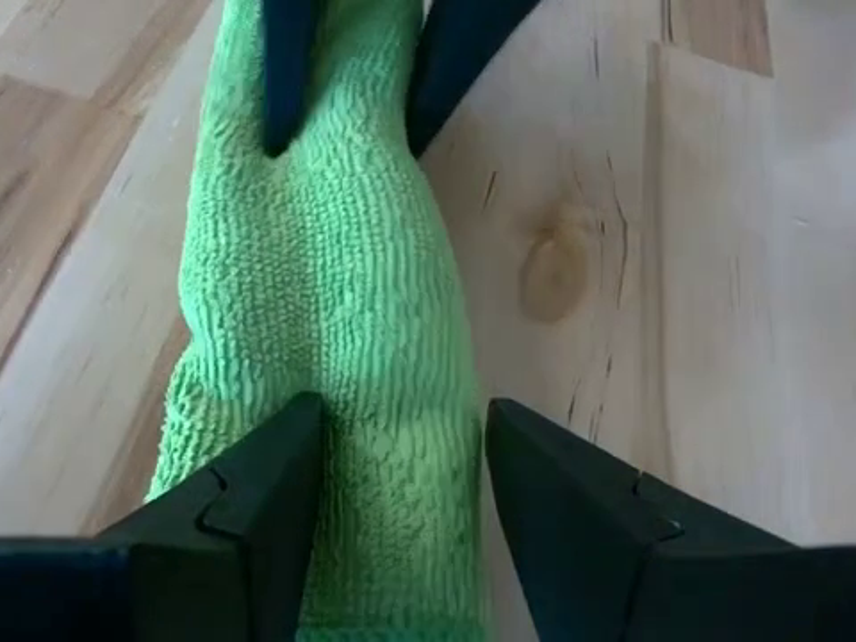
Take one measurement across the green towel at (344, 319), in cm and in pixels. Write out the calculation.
Real size ≈ 5.4 cm
Edges: (189, 323), (464, 317)
Size in the image = √((464 − 189)² + (323 − 317)²) = 275 px
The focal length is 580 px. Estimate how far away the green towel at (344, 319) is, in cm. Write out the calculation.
Distance from the camera = focal length × real size ÷ size in the image = 580 × 5.4 ÷ 275 = 11.4 cm
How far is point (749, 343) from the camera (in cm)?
13.6
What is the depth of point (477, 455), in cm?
10.7
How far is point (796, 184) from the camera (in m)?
0.158
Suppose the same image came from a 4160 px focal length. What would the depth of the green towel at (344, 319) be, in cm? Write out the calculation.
Distance from the camera = focal length × real size ÷ size in the image = 4160 × 5.4 ÷ 275 = 81.7 cm
